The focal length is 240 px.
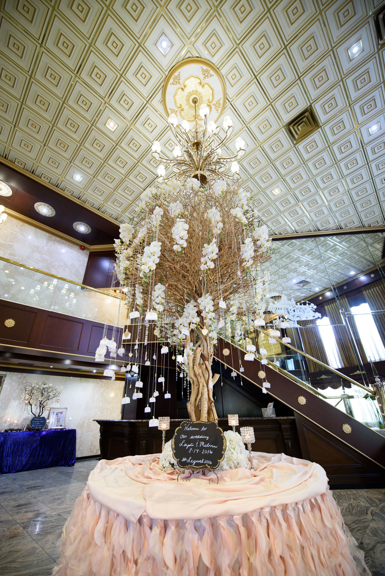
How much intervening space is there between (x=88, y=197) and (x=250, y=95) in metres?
3.75

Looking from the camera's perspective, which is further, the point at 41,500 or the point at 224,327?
the point at 41,500

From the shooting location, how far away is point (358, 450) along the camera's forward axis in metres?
3.88

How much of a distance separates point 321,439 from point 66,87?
6906 millimetres

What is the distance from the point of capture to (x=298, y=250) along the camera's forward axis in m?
6.34

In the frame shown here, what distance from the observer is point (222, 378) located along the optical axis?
209 inches

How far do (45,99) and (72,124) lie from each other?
0.45m

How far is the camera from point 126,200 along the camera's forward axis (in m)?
5.41

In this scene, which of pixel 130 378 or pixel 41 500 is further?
pixel 130 378

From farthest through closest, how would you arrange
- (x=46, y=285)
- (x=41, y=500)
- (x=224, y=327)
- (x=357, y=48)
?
(x=46, y=285), (x=41, y=500), (x=357, y=48), (x=224, y=327)

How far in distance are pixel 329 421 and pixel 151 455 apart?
3.34 meters

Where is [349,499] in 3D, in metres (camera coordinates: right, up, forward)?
(2.15, -2.90, 3.30)

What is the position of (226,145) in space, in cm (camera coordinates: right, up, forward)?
(60, 252, 427)

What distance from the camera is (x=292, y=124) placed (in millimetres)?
4023

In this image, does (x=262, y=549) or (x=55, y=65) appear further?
(x=55, y=65)

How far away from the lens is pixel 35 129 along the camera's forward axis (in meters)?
4.14

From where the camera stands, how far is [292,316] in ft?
19.1

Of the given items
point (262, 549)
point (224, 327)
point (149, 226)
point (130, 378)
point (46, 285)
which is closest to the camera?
point (262, 549)

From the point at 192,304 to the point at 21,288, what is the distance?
525cm

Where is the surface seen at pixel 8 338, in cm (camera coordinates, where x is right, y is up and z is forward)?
(-382, -104, 500)

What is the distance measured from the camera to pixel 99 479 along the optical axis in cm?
157

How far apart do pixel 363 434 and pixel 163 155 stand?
593cm

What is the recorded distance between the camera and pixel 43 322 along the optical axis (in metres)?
5.55
